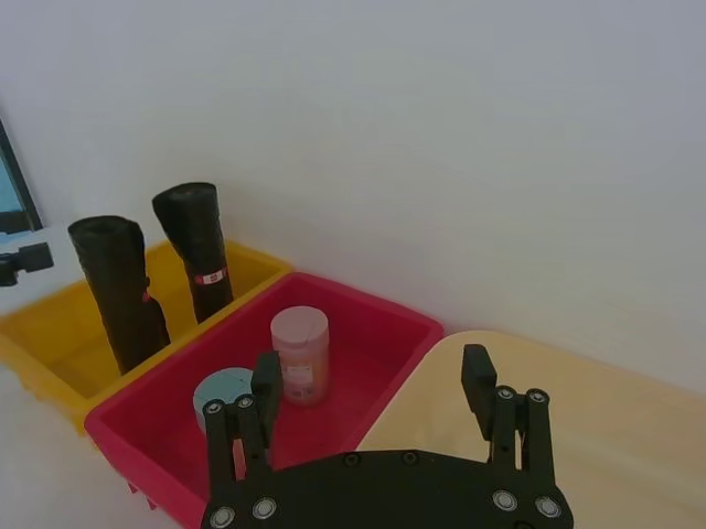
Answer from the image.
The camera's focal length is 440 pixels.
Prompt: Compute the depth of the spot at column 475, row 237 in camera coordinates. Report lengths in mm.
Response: around 353 mm

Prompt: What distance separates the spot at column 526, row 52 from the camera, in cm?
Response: around 27.6 cm

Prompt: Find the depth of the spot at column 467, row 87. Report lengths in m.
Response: around 0.306 m

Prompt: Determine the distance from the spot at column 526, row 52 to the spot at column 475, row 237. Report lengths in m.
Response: around 0.138 m

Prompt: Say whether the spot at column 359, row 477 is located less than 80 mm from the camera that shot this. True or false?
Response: false

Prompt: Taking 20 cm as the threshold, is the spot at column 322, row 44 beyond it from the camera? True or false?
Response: true

